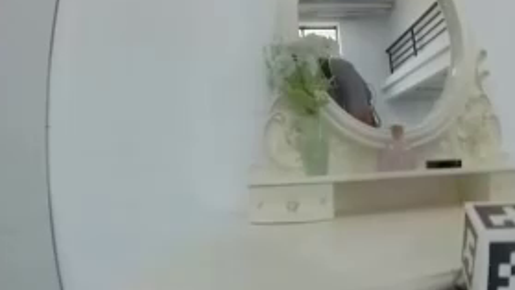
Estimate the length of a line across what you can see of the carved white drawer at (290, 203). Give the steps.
True size: about 16.9 cm
Opposite edges: (250, 203), (333, 203)
Size in the image = 333 - 250 = 83 px
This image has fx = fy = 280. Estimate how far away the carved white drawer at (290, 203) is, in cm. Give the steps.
Distance = focal length * true size / size in the image = 280 * 16.9 / 83 = 57.0 cm
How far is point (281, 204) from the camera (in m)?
0.545
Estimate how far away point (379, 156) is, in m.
0.654
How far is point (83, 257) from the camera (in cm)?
73.3
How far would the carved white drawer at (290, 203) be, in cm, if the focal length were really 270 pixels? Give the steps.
Distance = focal length * true size / size in the image = 270 * 16.9 / 83 = 55.0 cm
